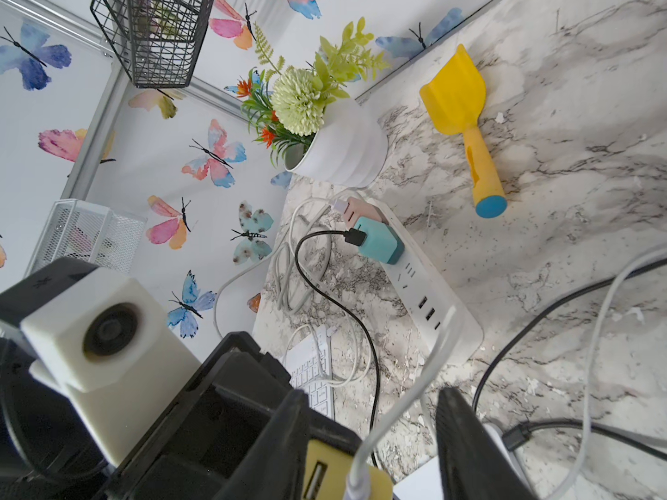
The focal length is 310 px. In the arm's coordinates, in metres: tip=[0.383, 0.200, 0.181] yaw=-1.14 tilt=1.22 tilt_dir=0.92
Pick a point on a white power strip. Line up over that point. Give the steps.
White power strip: pixel (428, 295)
Going straight down, the gripper lands at: (591, 417)
Offset right in the image ≈ -0.099 m
Offset up in the image ≈ 0.092 m
Image right, in the arm's axes = (cos(yaw), sin(yaw)) = (cos(-1.14), sin(-1.14)) = (0.418, -0.909)
Image up, in the arm's axes = (-sin(yaw), cos(yaw)) = (0.909, 0.418)
Move = offset right × image right + offset up × image up = -0.099 × (0.418, -0.909) + 0.092 × (0.909, 0.418) = (0.042, 0.128) m
Target = tip + move = (0.383, 0.200) + (0.042, 0.128) = (0.425, 0.328) m
Length of the move = √(0.042² + 0.128²) = 0.135 m
Lined up already (within 0.02 m)? 0.135 ≥ 0.02, so no
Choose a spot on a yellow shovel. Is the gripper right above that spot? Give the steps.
Yellow shovel: pixel (452, 95)
Going straight down, the gripper lands at: (591, 417)
Offset right in the image ≈ -0.044 m
Offset up in the image ≈ 0.304 m
Image right, in the arm's axes = (cos(yaw), sin(yaw)) = (cos(-1.14), sin(-1.14)) = (0.418, -0.909)
Image up, in the arm's axes = (-sin(yaw), cos(yaw)) = (0.909, 0.418)
Move = offset right × image right + offset up × image up = -0.044 × (0.418, -0.909) + 0.304 × (0.909, 0.418) = (0.258, 0.167) m
Target = tip + move = (0.383, 0.200) + (0.258, 0.167) = (0.641, 0.367) m
Length of the move = √(0.258² + 0.167²) = 0.307 m
Lined up (within 0.02 m)? 0.307 ≥ 0.02, so no
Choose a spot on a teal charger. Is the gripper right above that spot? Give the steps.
Teal charger: pixel (381, 245)
Going straight down, the gripper lands at: (591, 417)
Offset right in the image ≈ -0.128 m
Offset up in the image ≈ 0.143 m
Image right, in the arm's axes = (cos(yaw), sin(yaw)) = (cos(-1.14), sin(-1.14)) = (0.418, -0.909)
Image up, in the arm's axes = (-sin(yaw), cos(yaw)) = (0.909, 0.418)
Move = offset right × image right + offset up × image up = -0.128 × (0.418, -0.909) + 0.143 × (0.909, 0.418) = (0.076, 0.176) m
Target = tip + move = (0.383, 0.200) + (0.076, 0.176) = (0.459, 0.376) m
Length of the move = √(0.076² + 0.176²) = 0.192 m
Lined up (within 0.02 m)? 0.192 ≥ 0.02, so no
